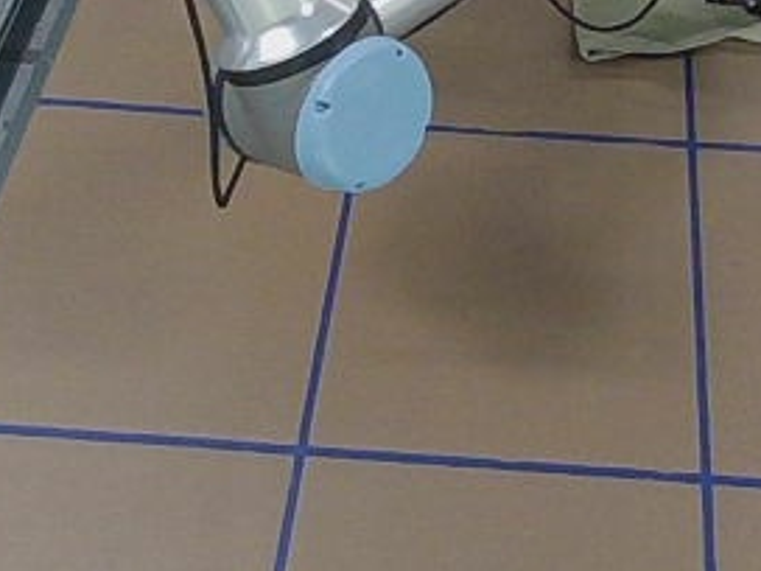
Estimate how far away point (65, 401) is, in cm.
104.8
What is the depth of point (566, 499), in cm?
99.3
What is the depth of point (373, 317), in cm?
110.5
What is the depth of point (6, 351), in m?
1.08
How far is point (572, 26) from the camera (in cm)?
132.5
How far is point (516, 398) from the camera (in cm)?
105.3
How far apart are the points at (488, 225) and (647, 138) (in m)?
0.23
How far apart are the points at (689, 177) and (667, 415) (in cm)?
29.8
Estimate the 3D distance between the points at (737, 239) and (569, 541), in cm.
38.4
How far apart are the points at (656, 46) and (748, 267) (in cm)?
31.8
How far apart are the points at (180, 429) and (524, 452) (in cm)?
34.4
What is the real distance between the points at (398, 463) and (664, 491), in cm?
26.0
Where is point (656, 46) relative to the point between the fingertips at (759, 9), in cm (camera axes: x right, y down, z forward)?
-11.3, 3.6, 7.0
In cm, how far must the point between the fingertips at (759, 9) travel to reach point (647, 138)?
20.3
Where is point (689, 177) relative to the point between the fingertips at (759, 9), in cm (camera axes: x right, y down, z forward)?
-8.7, 20.0, -2.0
